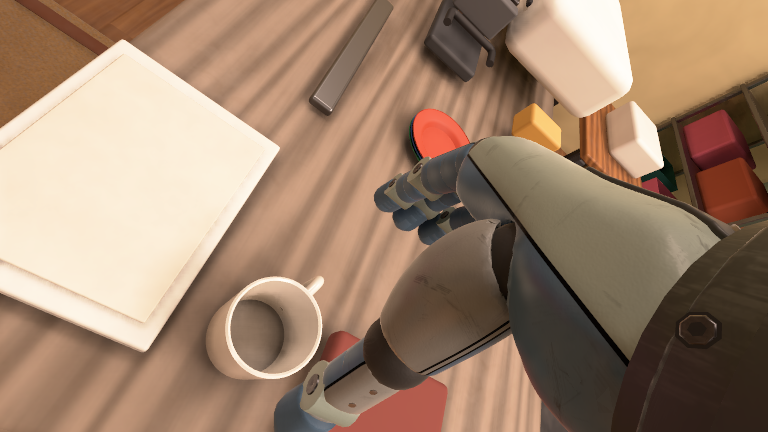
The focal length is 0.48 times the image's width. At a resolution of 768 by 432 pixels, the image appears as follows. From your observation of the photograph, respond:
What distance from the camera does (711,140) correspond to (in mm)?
2198

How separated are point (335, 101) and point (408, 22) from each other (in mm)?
363

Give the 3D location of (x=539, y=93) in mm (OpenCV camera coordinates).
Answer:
(448, -353, 1095)

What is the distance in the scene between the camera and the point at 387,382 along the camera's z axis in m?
0.09

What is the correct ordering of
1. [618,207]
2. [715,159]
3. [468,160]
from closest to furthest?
[618,207] < [468,160] < [715,159]

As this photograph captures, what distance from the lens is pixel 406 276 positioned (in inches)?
3.44

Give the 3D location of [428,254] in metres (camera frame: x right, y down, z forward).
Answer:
(0.010, 0.009, 0.085)

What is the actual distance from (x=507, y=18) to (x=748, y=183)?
1.94 m

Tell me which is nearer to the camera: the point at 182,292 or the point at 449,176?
the point at 449,176

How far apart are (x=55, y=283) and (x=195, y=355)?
5.30 inches

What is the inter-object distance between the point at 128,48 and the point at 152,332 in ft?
1.04

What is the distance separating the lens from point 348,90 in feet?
2.11

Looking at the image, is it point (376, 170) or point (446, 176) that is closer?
point (446, 176)

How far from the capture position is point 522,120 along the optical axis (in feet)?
2.72

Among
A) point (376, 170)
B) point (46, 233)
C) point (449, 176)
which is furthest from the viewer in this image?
point (376, 170)

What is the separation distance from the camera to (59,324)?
1.082ft

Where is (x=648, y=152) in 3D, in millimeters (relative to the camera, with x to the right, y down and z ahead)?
(1163, -279, 1673)

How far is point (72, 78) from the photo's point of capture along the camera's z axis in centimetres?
38.8

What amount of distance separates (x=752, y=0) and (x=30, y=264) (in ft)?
9.44

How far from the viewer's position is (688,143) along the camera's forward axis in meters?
2.31

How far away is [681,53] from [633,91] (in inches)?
11.81

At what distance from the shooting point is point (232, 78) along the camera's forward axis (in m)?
0.52
